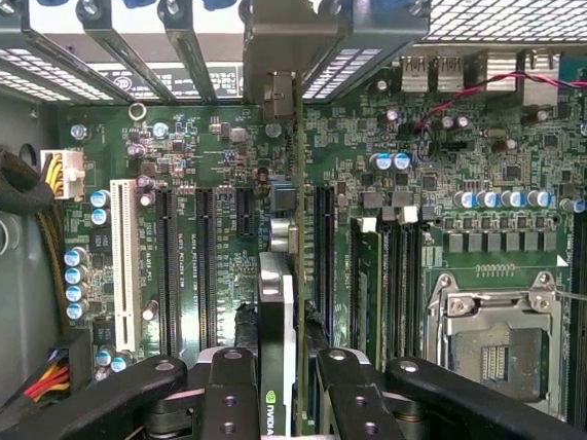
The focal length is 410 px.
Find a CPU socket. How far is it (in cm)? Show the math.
Pixel: (497, 337)
Opposite edges: (427, 343), (560, 343)
Size in pixels = 560 - 427 = 133 px
Physical size ≈ 7.6 cm
Distance = focal length * physical size / size in pixels = 410 * 7.6 / 133 = 23.4 cm
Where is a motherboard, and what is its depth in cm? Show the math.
Pixel: (437, 229)
Opposite edges: (65, 240), (573, 254)
Size in pixels = sqrt((573 - 65)^2 + (254 - 240)^2) = 508 px
Physical size ≈ 27.4 cm
Distance = focal length * physical size / size in pixels = 410 * 27.4 / 508 = 22.1 cm
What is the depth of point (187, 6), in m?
0.10
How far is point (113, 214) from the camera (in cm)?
20.0
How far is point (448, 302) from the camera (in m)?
0.22
